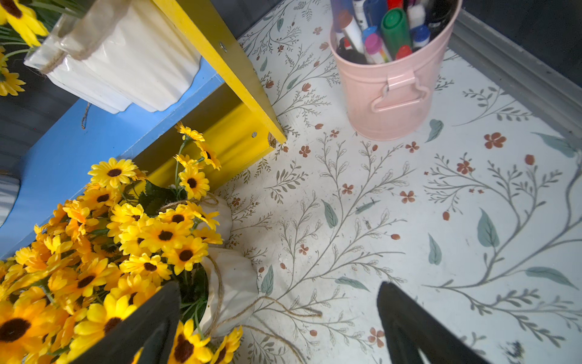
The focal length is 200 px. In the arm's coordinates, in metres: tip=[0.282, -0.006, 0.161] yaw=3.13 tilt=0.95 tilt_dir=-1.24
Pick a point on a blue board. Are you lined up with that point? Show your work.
Blue board: at (57, 162)
Spot straight below the gripper: (342, 282)
Offset right in the picture ≈ -0.375 m
Offset up in the picture ≈ 0.147 m
Picture right, in the arm's axes = (cos(yaw), sin(yaw)) = (cos(3.13), sin(3.13)) = (-1.000, 0.012)
Picture up, in the arm's axes = (-sin(yaw), cos(yaw)) = (-0.012, -1.000)
Move = offset right × picture right + offset up × picture up = -0.375 × (-1.000, 0.012) + 0.147 × (-0.012, -1.000) = (0.373, -0.151) m
Target = tip + move = (0.282, -0.006) + (0.373, -0.151) = (0.655, -0.157) m
Length of the move = √(0.373² + (-0.151)²) = 0.402 m
Lined up (within 0.02 m)? 0.402 ≥ 0.02, so no
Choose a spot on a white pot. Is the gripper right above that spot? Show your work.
White pot: at (235, 267)
Spot straight below the gripper: (342, 282)
Offset right in the picture ≈ -0.113 m
Offset up in the picture ≈ 0.014 m
Picture right, in the arm's axes = (cos(yaw), sin(yaw)) = (cos(3.13), sin(3.13)) = (-1.000, 0.012)
Picture up, in the arm's axes = (-sin(yaw), cos(yaw)) = (-0.012, -1.000)
Move = offset right × picture right + offset up × picture up = -0.113 × (-1.000, 0.012) + 0.014 × (-0.012, -1.000) = (0.113, -0.015) m
Target = tip + move = (0.282, -0.006) + (0.113, -0.015) = (0.395, -0.021) m
Length of the move = √(0.113² + (-0.015)²) = 0.114 m
Lined up (within 0.02 m)? 0.114 ≥ 0.02, so no
